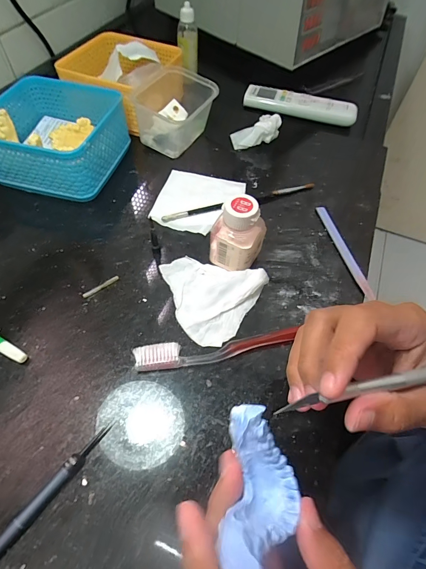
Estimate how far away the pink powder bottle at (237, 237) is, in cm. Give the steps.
Edges: (239, 195), (239, 271)
Actual size across the view ≈ 6.9 cm
Apparent size = 271 − 195 = 76 px
Focal length ≈ 320 px
Distance = focal length × actual size ÷ apparent size = 320 × 6.9 ÷ 76 = 29.1 cm
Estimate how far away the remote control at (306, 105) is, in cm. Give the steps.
Edges: (244, 94), (357, 117)
Actual size across the view ≈ 18.7 cm
Apparent size = √((357 − 244)² + (117 − 94)²) = 115 px
Distance = focal length × actual size ÷ apparent size = 320 × 18.7 ÷ 115 = 52.0 cm
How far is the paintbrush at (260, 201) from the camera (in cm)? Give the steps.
Edges: (163, 221), (313, 187)
Actual size across the view ≈ 17.6 cm
Apparent size = √((313 − 163)² + (221 − 187)²) = 154 px
Distance = focal length × actual size ÷ apparent size = 320 × 17.6 ÷ 154 = 36.6 cm
